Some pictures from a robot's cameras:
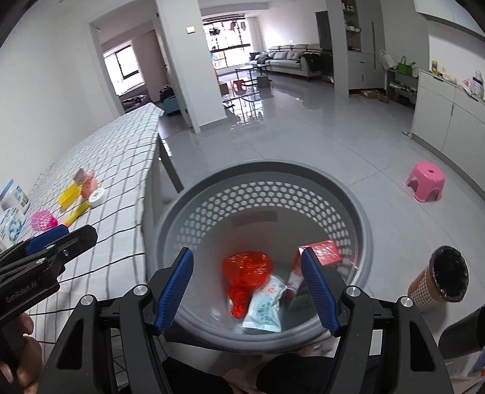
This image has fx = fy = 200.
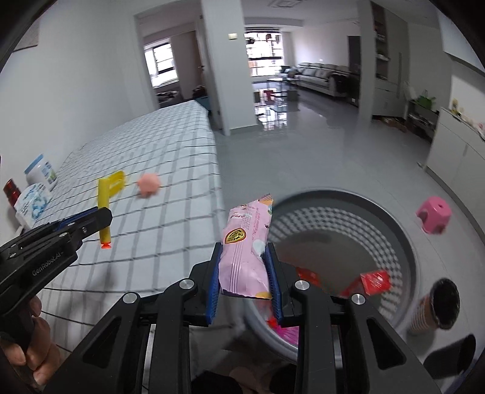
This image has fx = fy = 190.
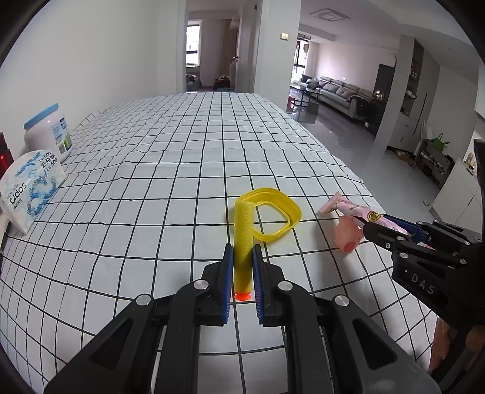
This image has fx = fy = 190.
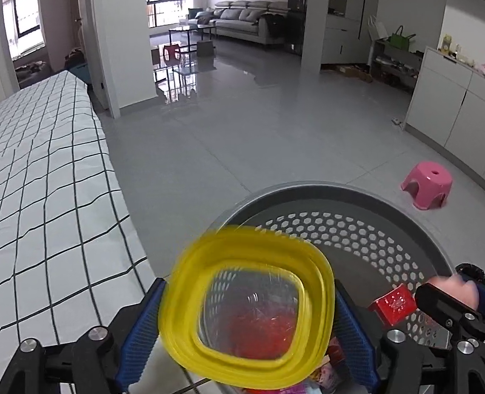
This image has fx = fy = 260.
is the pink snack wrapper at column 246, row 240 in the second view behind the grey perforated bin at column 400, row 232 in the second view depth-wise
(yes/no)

no

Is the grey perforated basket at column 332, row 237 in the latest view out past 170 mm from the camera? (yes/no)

yes

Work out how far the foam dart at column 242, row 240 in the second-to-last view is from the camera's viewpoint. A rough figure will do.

Maybe 114 mm.

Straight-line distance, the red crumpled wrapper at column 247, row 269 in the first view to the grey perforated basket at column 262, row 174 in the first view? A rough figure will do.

Best guess: 169 mm.

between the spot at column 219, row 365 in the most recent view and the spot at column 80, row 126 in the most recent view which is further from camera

That would be the spot at column 80, row 126 in the most recent view.

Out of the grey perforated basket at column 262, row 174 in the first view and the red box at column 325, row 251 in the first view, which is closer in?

The red box is closest.

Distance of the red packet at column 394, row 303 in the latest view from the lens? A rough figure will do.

The red packet at column 394, row 303 in the latest view sits about 223 mm away.

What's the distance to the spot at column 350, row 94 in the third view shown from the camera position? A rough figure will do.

About 3726 mm from the camera.

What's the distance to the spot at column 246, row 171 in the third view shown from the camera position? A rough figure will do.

The depth is 297 mm.

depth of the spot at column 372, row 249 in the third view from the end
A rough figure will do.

It's about 268 mm away.

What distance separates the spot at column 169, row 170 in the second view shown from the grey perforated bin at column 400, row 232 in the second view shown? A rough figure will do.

About 420 mm.

